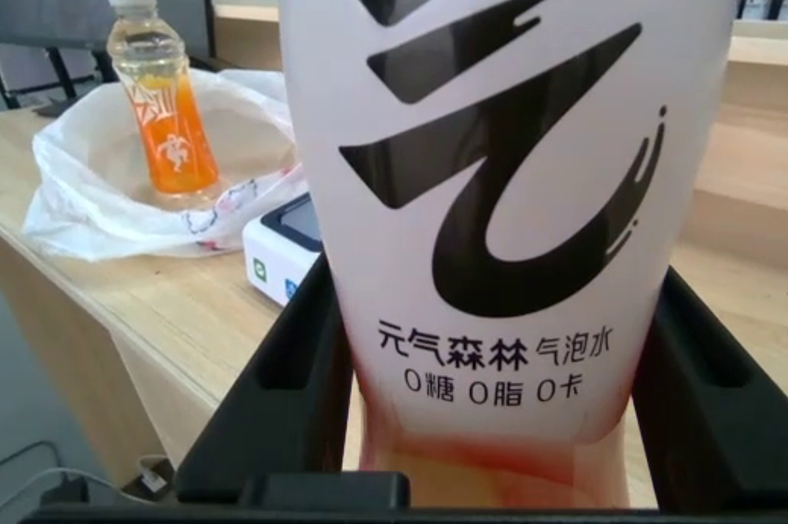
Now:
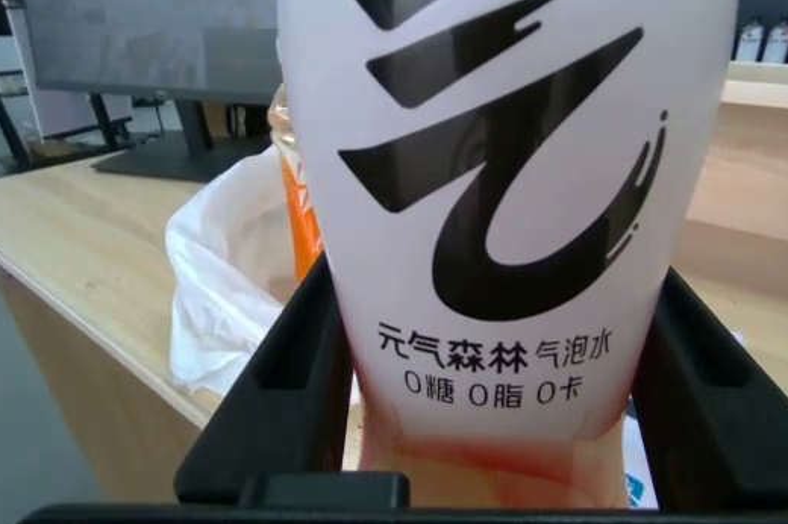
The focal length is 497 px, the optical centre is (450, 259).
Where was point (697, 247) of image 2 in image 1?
hidden
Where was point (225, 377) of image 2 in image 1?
[46, 232]
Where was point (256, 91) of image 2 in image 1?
hidden
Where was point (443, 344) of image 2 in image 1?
moved
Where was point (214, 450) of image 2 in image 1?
on the gripper
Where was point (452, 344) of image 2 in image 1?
moved
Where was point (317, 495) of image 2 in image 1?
on the gripper
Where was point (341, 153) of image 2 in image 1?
on the gripper
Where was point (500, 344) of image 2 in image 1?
moved
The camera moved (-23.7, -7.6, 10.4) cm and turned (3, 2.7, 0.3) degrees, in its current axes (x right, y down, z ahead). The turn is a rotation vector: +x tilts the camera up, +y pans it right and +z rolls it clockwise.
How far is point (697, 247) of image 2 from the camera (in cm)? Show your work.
Match in image 1: hidden, so can't triangulate
Depth by eye ~ 54.0 cm
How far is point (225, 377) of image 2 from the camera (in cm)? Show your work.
Match in image 1: (46, 232)
Lens distortion: small
Without the rotation = (46, 232) rotated by (-3, -2.7, -0.3) degrees = (6, 260)
Parallax in x = 6 - 225 = -219 px
Pixels from centre = 6 - 450 = -444 px
Depth = (focal length * move right - pixels from centre * move ahead) / parallax = (497 * (-23.7) - (-444) * 10.4) / (-219) = (-11778.9 - (-4617.6)) / (-219) = -7161.3 / (-219) = 32.7 cm
